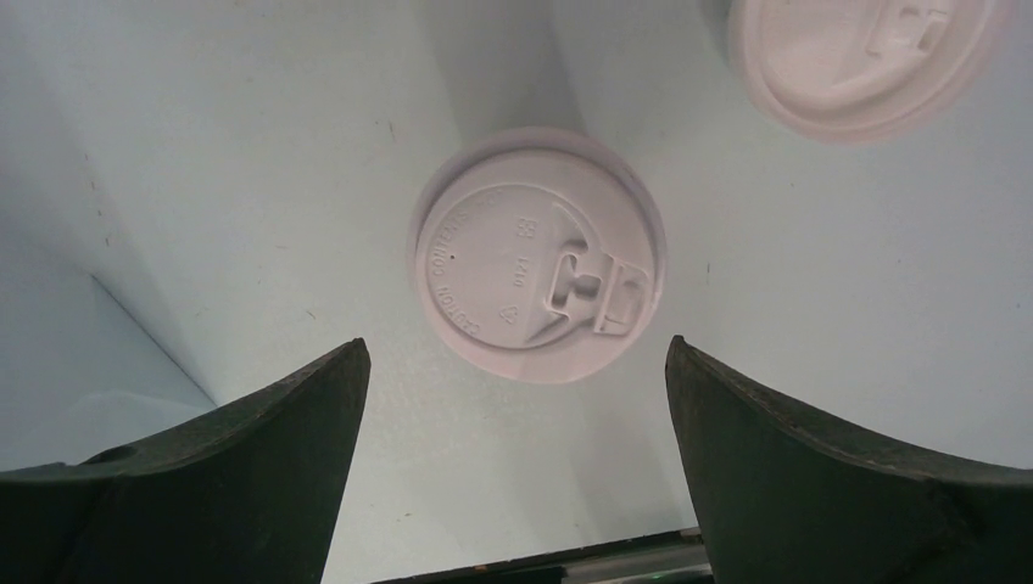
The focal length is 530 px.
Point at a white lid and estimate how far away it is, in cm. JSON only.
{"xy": [540, 248], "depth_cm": 16.8}
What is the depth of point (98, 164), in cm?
27.5
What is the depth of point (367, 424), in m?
0.327
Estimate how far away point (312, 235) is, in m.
0.282
